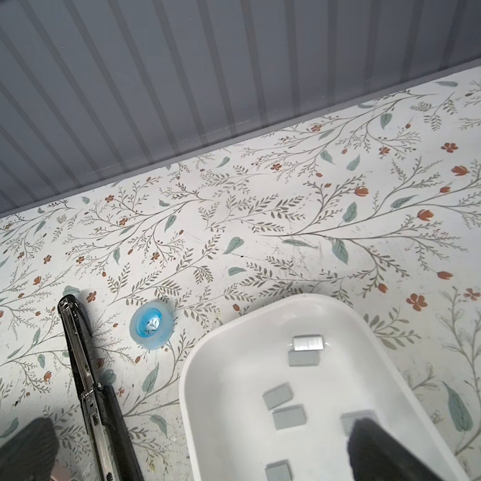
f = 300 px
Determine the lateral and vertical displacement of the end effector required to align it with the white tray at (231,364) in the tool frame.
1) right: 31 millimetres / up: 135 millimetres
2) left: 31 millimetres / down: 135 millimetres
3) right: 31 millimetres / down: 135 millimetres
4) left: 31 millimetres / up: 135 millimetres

3

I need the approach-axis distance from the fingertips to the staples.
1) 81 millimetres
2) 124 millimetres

2

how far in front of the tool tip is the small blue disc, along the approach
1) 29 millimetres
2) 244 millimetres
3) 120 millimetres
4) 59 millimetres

2

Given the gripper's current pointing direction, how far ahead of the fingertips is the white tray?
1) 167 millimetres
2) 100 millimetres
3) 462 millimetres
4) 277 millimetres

1

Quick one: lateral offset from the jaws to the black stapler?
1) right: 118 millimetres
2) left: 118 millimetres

2

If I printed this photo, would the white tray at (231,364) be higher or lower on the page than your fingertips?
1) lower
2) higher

2

